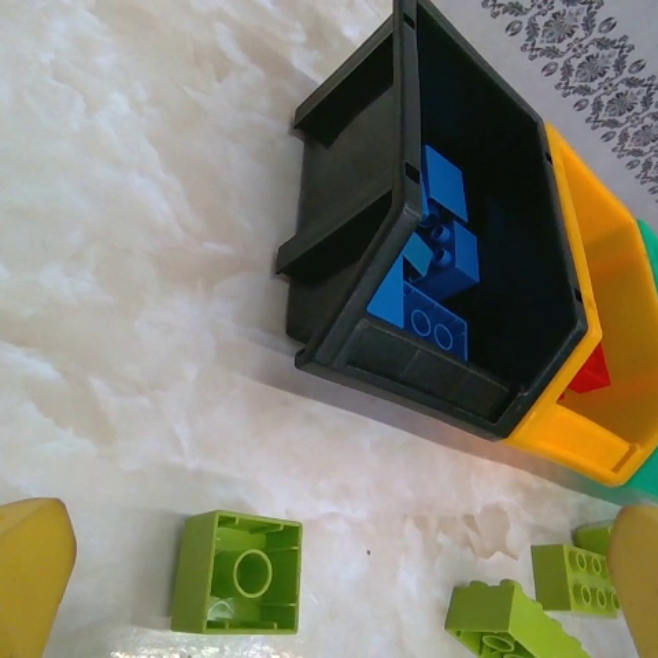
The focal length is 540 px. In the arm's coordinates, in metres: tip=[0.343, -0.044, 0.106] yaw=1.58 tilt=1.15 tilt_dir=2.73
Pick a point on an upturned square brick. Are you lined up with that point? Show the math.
Upturned square brick: pixel (236, 570)
Going straight down, the gripper lands at: (121, 572)
Gap right in the picture ≈ 0.025 m
Gap up in the picture ≈ 0.001 m
Picture right, in the arm's axes = (cos(yaw), sin(yaw)) = (cos(1.58), sin(1.58)) = (-0.009, 1.000)
Picture up, in the arm's axes = (-sin(yaw), cos(yaw)) = (-1.000, -0.009)
Move = gap right · picture right + gap up · picture up = 0.025 · (-0.009, 1.000) + 0.001 · (-1.000, -0.009) = (-0.001, 0.025) m
Goal = tip + move = (0.343, -0.044) + (-0.001, 0.025) = (0.342, -0.019) m
Distance to move = √((-0.001)² + 0.025²) = 0.025 m
Lined up (within 0.02 m)? 0.025 ≥ 0.02, so no
